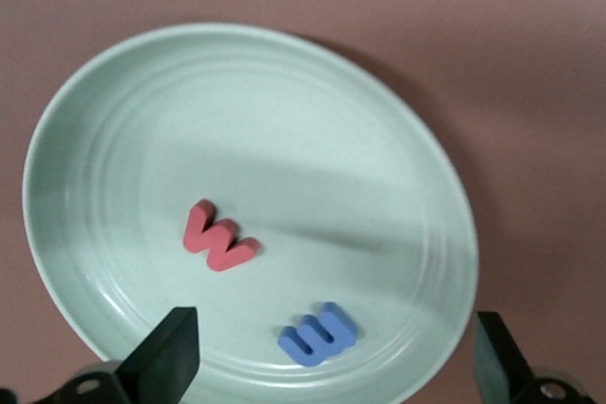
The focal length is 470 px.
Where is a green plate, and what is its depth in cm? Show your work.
Location: (278, 128)
Endpoints: (54, 95), (448, 358)
Span in pixels = sqrt((448 - 54)**2 + (358 - 95)**2) = 474 px
Actual span ~ 19.5 cm
Depth = focal length * actual span / span in pixels = 470 * 19.5 / 474 = 19.3 cm
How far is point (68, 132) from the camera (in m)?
0.20
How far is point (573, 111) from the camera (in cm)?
18.9
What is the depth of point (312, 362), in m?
0.23
